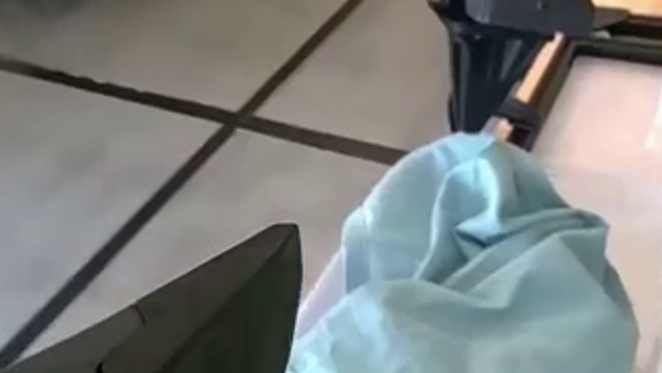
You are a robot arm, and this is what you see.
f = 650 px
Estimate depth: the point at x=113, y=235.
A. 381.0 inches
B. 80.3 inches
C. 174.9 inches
B.

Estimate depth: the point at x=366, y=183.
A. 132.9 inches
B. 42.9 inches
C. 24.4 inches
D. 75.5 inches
D.

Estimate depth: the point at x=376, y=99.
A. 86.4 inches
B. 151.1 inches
A.

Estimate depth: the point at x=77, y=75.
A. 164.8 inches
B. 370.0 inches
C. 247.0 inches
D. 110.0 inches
D.

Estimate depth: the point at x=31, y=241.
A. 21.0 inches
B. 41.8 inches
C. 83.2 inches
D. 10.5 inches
C.

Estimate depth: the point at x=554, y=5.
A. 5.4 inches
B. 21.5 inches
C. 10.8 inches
C.

